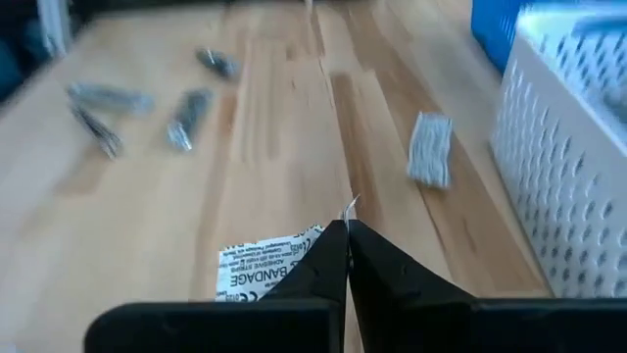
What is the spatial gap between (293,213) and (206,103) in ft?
0.500

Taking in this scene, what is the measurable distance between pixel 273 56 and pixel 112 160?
0.191 m

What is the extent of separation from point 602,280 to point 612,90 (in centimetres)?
15.6

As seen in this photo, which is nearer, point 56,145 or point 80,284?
point 80,284

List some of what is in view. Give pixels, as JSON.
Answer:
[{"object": "bandage packet", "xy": [262, 265]}]

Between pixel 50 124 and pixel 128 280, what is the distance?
7.96 inches

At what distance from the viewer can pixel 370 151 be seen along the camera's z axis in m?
0.236

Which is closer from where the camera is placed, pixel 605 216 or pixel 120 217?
pixel 605 216

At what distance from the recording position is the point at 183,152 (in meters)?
0.246

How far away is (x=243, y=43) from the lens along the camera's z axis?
36.9 centimetres

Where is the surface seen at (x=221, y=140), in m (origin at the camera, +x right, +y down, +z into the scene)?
(-0.078, -0.028, 0.254)

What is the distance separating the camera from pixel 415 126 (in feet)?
0.828

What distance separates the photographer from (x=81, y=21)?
0.428 m

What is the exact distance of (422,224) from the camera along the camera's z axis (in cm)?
19.1

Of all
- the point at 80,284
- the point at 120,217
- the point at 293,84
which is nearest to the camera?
the point at 80,284

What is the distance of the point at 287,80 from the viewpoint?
30.9 cm

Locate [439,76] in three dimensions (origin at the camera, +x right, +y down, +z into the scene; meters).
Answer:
(0.114, -0.093, 0.299)

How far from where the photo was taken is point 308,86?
0.299 meters
